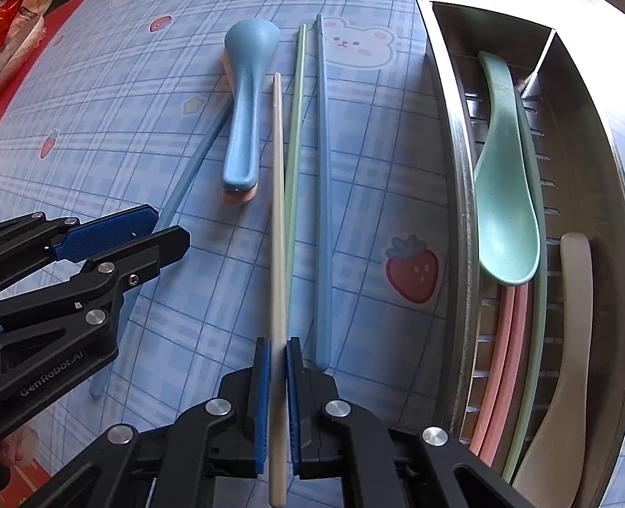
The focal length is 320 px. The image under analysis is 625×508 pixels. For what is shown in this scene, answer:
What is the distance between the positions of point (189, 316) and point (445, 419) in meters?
0.125

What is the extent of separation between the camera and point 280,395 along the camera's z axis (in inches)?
4.45

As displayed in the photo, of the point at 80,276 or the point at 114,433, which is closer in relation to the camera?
the point at 114,433

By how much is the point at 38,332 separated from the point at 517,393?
0.191 metres

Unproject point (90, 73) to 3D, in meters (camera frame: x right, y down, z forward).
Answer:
(-0.218, -0.190, 0.226)

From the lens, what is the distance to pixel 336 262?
0.144m

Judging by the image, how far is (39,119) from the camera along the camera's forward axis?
0.230m

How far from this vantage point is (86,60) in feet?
0.776

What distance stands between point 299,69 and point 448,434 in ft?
0.634

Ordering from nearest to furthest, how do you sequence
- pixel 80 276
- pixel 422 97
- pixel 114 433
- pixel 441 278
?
1. pixel 114 433
2. pixel 80 276
3. pixel 441 278
4. pixel 422 97

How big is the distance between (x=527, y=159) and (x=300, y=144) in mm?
123

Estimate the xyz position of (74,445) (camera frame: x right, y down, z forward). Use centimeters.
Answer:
(-16.0, 13.3, 14.2)

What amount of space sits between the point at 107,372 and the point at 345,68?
233mm

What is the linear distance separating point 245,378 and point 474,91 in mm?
187

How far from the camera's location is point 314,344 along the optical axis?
13.6 cm

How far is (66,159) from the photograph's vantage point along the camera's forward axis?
199 mm

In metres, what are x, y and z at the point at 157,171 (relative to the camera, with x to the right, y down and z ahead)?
(-0.094, -0.052, 0.174)

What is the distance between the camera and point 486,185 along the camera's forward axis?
4.83 inches

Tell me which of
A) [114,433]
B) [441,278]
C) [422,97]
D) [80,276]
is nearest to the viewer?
[114,433]

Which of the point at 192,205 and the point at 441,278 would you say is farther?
the point at 192,205

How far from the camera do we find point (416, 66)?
162mm

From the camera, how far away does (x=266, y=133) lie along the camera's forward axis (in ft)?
0.546
